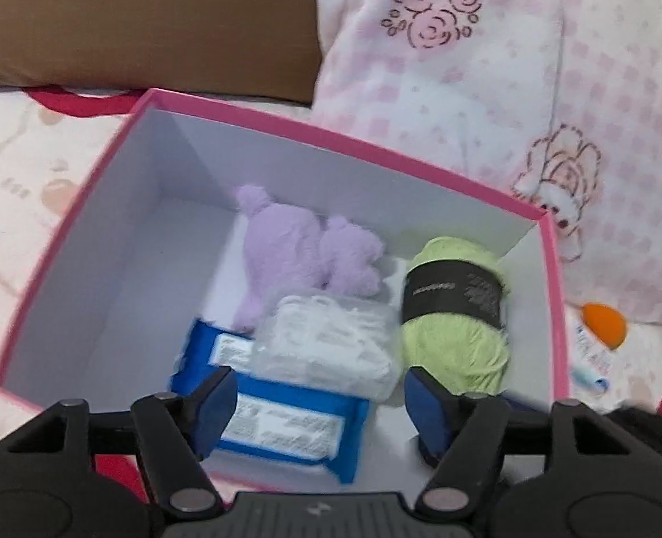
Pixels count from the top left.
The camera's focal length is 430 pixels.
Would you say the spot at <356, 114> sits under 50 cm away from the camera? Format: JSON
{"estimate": true}
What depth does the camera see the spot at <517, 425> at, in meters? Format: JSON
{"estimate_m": 0.085}
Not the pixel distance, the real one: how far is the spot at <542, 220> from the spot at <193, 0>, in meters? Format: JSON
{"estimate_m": 0.338}
